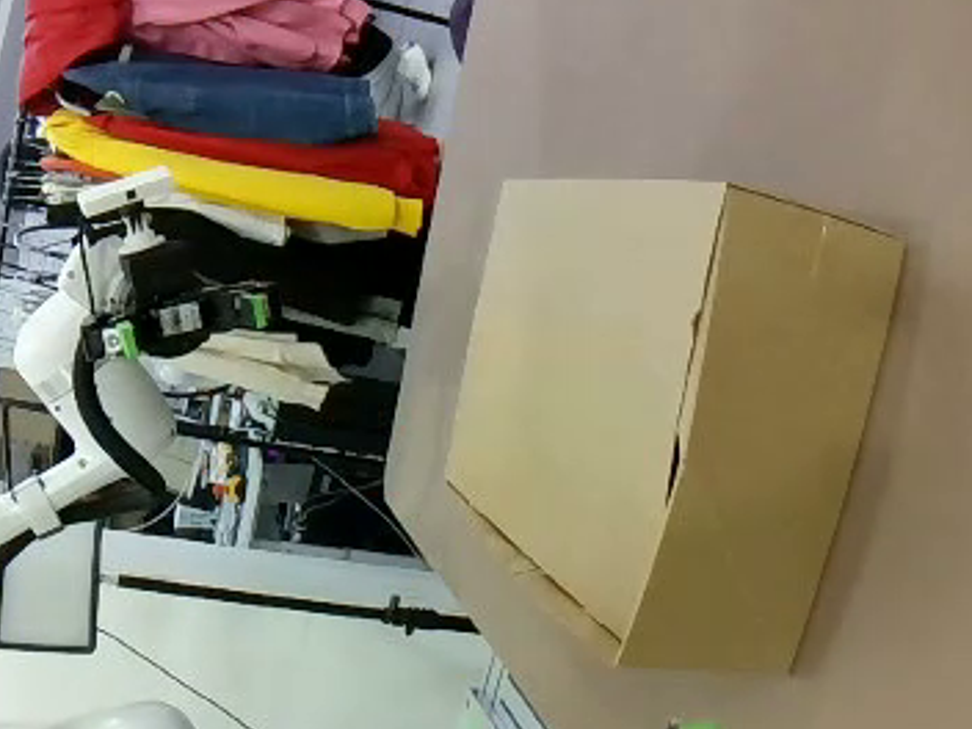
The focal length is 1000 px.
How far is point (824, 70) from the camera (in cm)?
39.4
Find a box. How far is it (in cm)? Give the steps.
Location: (675, 338)
Endpoints: (610, 638), (711, 182)
Span in the image = √((711 − 610)² + (638 − 182)²) = 467 px
True span ≈ 17.2 cm
Depth = focal length × true span ÷ span in the image = 1000 × 17.2 ÷ 467 = 36.8 cm
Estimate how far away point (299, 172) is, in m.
1.852
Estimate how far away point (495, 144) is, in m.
0.839
